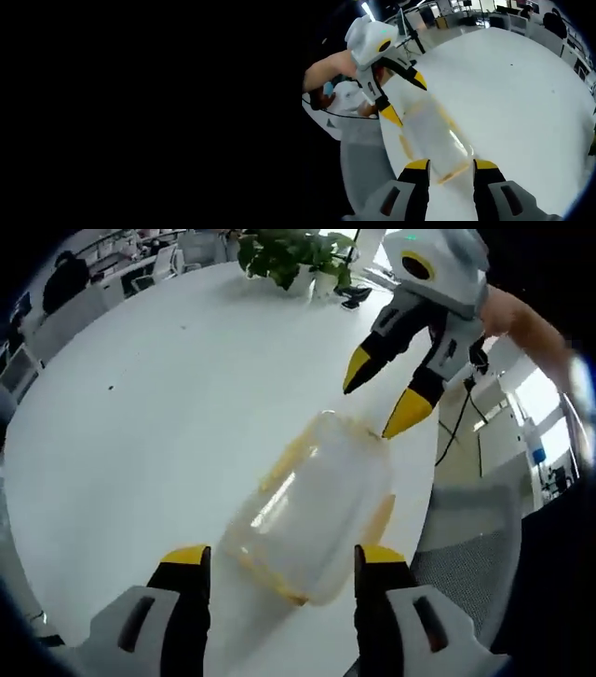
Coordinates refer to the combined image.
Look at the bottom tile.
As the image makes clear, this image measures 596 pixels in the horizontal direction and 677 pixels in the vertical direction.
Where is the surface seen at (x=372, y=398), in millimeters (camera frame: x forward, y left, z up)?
(337, -147, 104)

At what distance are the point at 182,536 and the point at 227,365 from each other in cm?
27.3

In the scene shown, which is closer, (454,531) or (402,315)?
(402,315)

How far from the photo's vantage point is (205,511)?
20.4 cm

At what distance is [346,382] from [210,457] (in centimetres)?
18.0

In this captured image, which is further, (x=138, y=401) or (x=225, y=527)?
(x=138, y=401)

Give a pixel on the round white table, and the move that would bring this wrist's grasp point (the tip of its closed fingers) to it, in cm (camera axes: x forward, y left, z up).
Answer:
(160, 415), offset (11.7, 19.6, 10.9)

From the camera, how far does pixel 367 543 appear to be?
0.734ft

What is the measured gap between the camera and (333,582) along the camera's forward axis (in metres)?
0.196

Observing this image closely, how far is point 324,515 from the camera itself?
0.756ft

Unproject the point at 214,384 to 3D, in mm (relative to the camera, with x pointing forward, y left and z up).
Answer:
(281, 124, 112)

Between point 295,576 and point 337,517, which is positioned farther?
point 337,517

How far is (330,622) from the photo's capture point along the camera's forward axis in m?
0.170

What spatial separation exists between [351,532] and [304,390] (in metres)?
0.225

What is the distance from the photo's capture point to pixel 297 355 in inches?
13.60

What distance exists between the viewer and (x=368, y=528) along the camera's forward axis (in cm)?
23.3

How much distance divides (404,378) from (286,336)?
30.0 centimetres

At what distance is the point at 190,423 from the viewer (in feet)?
0.807
